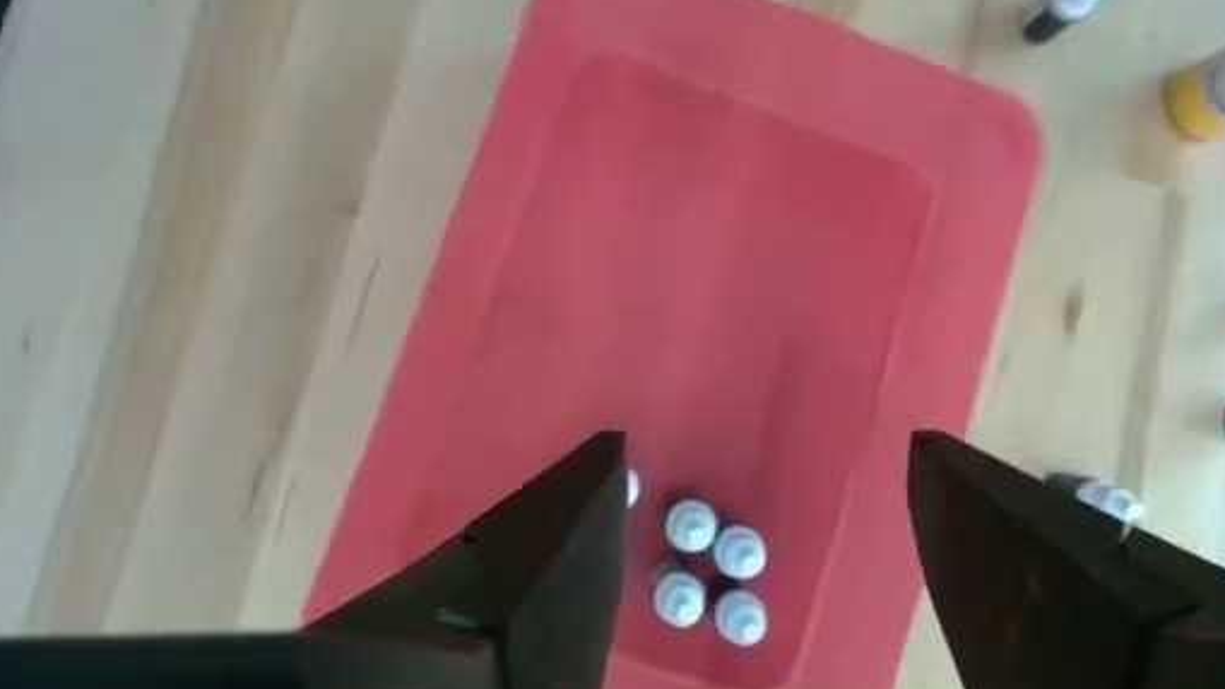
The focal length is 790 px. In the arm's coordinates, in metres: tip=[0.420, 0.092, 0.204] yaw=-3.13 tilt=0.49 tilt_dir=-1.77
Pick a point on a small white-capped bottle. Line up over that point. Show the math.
Small white-capped bottle: at (691, 516)
Going straight down, the gripper lands at: (682, 454)
Offset right in the image ≈ 0.002 m
Offset up in the image ≈ -0.022 m
Image right, in the arm's axes = (cos(yaw), sin(yaw)) = (cos(-3.13), sin(-3.13)) = (-1.000, -0.012)
Image up, in the arm's axes = (-sin(yaw), cos(yaw)) = (0.012, -1.000)
Move = offset right · image right + offset up · image up = 0.002 · (-1.000, -0.012) + (-0.022) · (0.012, -1.000) = (-0.002, 0.022) m
Goal = tip + move = (0.420, 0.092) + (-0.002, 0.022) = (0.418, 0.114) m
Distance to move = √((-0.002)² + 0.022²) = 0.022 m
Lined up to begin with (within 0.02 m)? 0.022 ≥ 0.02, so no
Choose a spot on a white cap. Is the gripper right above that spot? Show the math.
White cap: at (740, 545)
Going straight down, the gripper lands at: (682, 454)
Offset right in the image ≈ 0.019 m
Offset up in the image ≈ -0.031 m
Image right, in the arm's axes = (cos(yaw), sin(yaw)) = (cos(-3.13), sin(-3.13)) = (-1.000, -0.012)
Image up, in the arm's axes = (-sin(yaw), cos(yaw)) = (0.012, -1.000)
Move = offset right · image right + offset up · image up = 0.019 · (-1.000, -0.012) + (-0.031) · (0.012, -1.000) = (-0.019, 0.031) m
Goal = tip + move = (0.420, 0.092) + (-0.019, 0.031) = (0.401, 0.123) m
Distance to move = √((-0.019)² + 0.031²) = 0.036 m
Lined up (within 0.02 m)? 0.036 ≥ 0.02, so no
